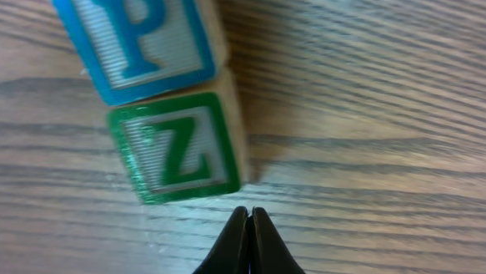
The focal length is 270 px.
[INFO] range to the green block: 7.1 cm
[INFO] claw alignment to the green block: 2.0 cm to the left and 3.9 cm up
